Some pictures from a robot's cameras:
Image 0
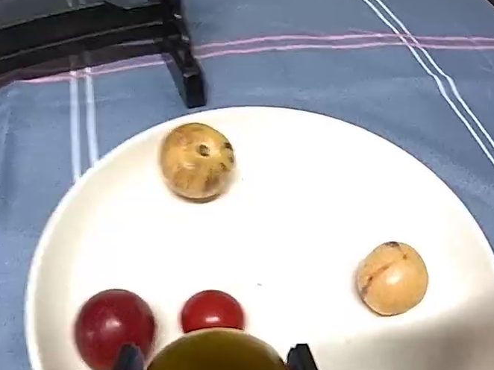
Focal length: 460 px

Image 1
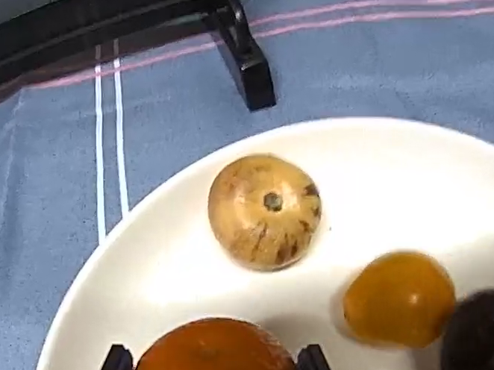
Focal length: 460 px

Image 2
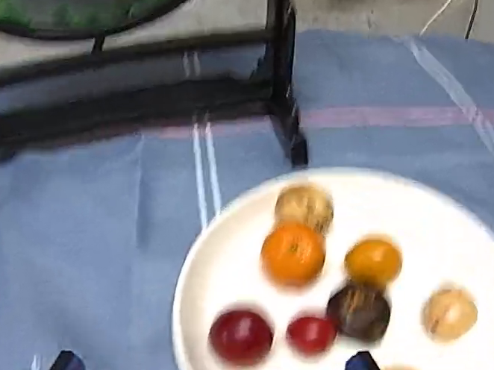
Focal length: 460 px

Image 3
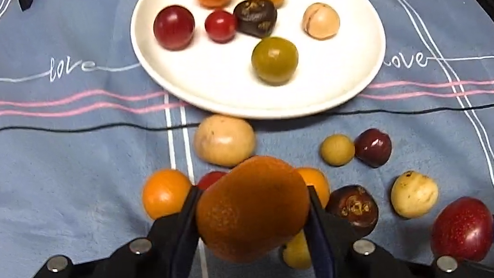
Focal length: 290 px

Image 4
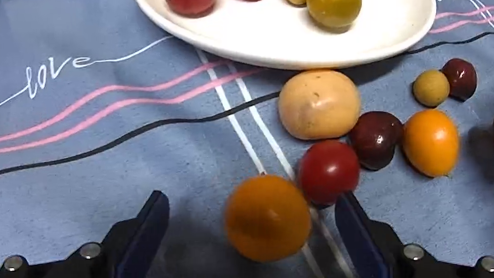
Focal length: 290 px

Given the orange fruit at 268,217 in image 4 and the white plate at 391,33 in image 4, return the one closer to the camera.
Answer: The orange fruit.
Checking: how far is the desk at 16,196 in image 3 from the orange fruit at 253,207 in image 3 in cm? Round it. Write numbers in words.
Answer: Twenty-three centimetres.
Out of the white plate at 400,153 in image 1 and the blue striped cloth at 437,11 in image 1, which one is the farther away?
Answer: The blue striped cloth.
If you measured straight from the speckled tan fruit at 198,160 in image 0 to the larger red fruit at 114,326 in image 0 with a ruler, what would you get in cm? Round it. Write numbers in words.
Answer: Eleven centimetres.
